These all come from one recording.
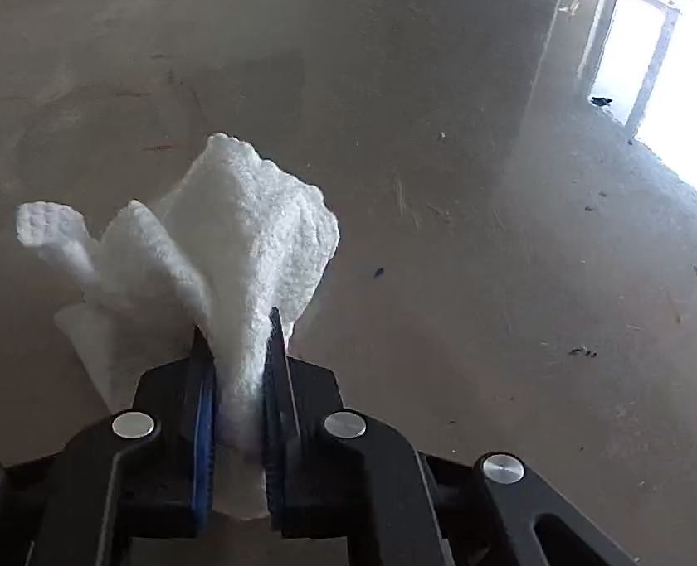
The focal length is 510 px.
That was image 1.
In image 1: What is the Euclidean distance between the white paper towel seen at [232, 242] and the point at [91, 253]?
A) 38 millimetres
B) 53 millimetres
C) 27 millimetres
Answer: A
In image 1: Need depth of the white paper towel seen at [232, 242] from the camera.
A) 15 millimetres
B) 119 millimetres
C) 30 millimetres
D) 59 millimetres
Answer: B
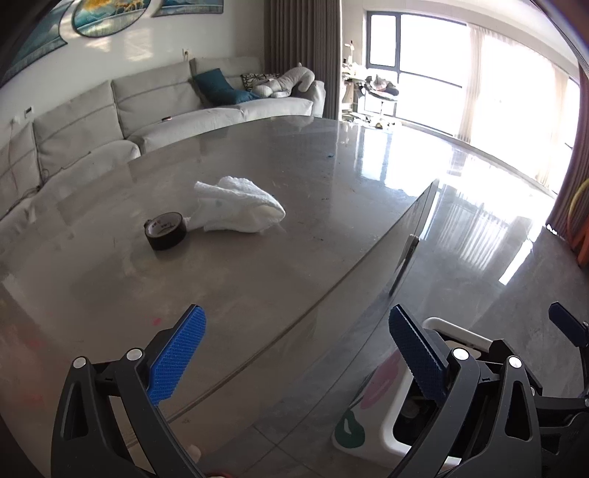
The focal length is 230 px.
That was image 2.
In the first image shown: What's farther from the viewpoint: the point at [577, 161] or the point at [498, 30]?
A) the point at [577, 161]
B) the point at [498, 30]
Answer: B
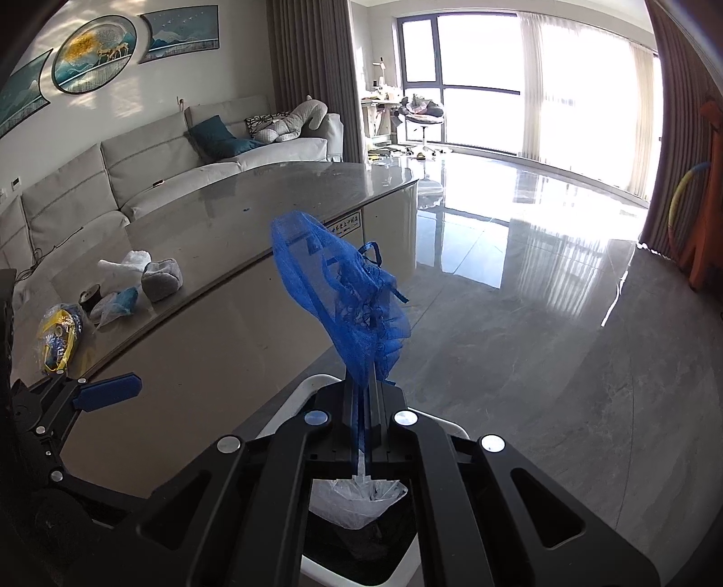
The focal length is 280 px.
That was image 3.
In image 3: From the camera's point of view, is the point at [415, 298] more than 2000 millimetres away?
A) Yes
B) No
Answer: B
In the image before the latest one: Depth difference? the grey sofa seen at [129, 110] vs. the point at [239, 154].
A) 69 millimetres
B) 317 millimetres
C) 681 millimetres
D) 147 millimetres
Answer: C
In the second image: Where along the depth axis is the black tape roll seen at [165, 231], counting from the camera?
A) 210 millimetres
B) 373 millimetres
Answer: A
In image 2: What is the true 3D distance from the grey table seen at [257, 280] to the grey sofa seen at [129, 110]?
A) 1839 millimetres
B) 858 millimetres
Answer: A
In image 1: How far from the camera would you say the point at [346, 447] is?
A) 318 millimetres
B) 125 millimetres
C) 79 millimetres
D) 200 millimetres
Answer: C
